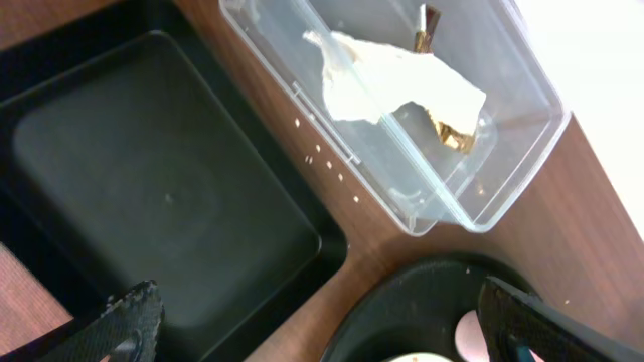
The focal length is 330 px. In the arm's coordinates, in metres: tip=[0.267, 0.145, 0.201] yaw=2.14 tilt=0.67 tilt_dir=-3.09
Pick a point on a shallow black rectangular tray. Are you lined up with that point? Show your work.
Shallow black rectangular tray: at (155, 192)
Where the gripper would land if lowered straight down: (233, 244)
Gap right in the picture ≈ -0.065 m
Gap up in the picture ≈ 0.044 m
Picture right, in the arm's axes = (cos(yaw), sin(yaw)) = (cos(2.14), sin(2.14)) = (-0.539, 0.842)
Picture up, in the arm's axes = (-sin(yaw), cos(yaw)) = (-0.842, -0.539)
Move = gap right * picture right + gap up * picture up = -0.065 * (-0.539, 0.842) + 0.044 * (-0.842, -0.539) = (-0.002, -0.078) m
Target = tip + move = (0.267, 0.145) + (-0.002, -0.078) = (0.265, 0.067) m
Length of the move = sqrt((-0.002)^2 + (-0.078)^2) = 0.078 m
Lined up (within 0.02 m)? 0.078 >= 0.02, so no
